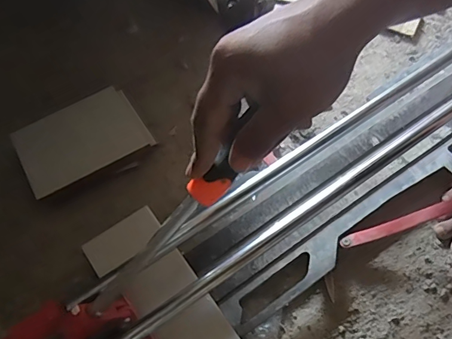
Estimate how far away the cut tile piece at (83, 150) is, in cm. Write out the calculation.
Edges: (22, 167), (137, 112)
True size: about 15.2 cm
Apparent size = sqrt((137 - 22)^2 + (167 - 112)^2) = 127 px
Focal length: about 430 px
Distance = focal length * true size / apparent size = 430 * 15.2 / 127 = 51.5 cm
